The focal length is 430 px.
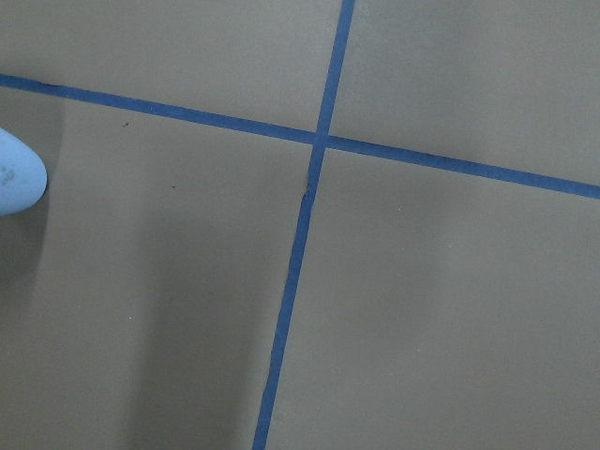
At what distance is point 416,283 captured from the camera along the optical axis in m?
0.348

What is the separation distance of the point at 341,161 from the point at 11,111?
27.8 centimetres

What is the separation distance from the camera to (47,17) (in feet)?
1.186

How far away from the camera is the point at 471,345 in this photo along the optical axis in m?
0.346

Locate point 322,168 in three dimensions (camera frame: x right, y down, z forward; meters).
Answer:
(0.017, -0.045, 0.352)

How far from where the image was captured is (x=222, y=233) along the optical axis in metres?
0.353

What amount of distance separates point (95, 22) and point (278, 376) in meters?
0.330

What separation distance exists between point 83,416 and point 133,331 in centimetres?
8.1

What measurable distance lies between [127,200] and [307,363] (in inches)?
7.80

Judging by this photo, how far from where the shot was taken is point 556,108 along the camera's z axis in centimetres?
34.8

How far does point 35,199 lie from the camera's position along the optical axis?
1.137ft

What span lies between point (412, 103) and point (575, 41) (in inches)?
5.53

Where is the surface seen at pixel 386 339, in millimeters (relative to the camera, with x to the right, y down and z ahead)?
(69, 93, 348)

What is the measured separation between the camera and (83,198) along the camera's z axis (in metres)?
0.357

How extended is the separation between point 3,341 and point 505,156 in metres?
0.438

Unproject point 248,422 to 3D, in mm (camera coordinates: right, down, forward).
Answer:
(-42, 160, 349)

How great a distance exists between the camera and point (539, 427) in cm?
34.3

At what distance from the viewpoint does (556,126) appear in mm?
348
